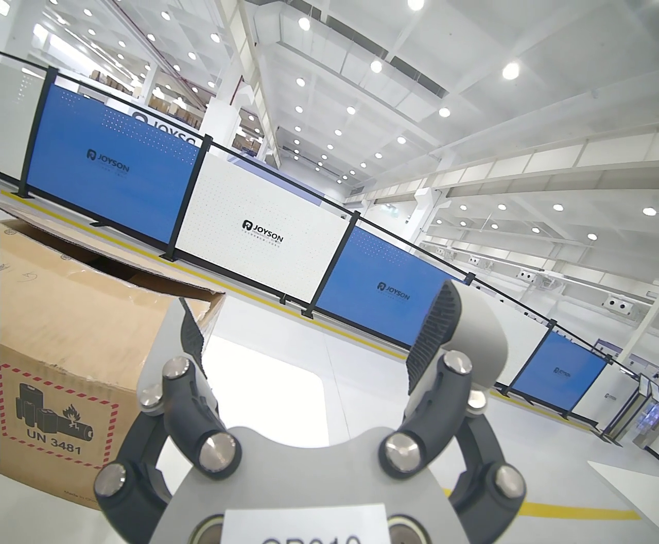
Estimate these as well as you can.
Please report the distance between the lens and the point at (257, 228).
8ft
From this vantage point, how far off is the point at (435, 44)?
16ft
Can you estimate how far the point at (435, 44) is from the point at (518, 343)?
20ft
Need depth of the point at (271, 286) from the camera.
8ft
How far back from the lens is the point at (188, 241)?
8ft
What is the depth value of the point at (410, 322)?
9ft
